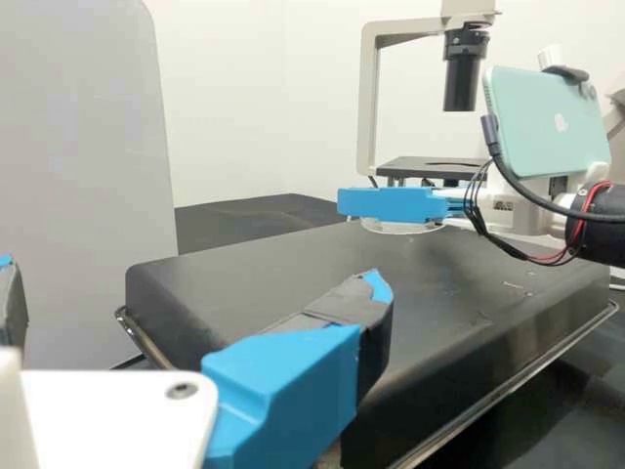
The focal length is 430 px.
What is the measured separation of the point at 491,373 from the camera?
0.925ft

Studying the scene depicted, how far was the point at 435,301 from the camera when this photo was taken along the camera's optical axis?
1.046 ft

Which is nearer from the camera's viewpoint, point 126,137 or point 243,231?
point 126,137

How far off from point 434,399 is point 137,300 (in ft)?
0.855

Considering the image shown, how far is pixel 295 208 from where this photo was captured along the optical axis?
4.159 feet

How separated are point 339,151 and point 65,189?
998 millimetres

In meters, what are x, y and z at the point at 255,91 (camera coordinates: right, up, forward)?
(-0.171, 0.451, 1.363)

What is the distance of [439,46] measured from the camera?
1034 mm

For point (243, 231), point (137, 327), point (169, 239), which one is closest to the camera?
point (137, 327)

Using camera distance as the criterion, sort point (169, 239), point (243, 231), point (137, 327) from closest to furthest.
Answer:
point (137, 327)
point (169, 239)
point (243, 231)

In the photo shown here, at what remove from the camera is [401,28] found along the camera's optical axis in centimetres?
65.9

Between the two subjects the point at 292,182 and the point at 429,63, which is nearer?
the point at 429,63

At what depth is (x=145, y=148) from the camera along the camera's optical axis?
0.445 metres

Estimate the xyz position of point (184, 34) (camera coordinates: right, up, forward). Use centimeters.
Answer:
(-33.9, 54.1, 118.6)

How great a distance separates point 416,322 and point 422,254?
0.482ft

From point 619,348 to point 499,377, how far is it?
0.875ft

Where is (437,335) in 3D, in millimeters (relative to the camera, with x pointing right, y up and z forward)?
(78, -61, 270)

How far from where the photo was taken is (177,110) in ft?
4.000

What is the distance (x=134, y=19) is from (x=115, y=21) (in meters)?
0.018

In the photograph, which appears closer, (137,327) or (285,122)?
(137,327)

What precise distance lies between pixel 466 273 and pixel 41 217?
0.373 metres

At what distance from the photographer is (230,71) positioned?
4.252 feet

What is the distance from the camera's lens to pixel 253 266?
0.394 meters
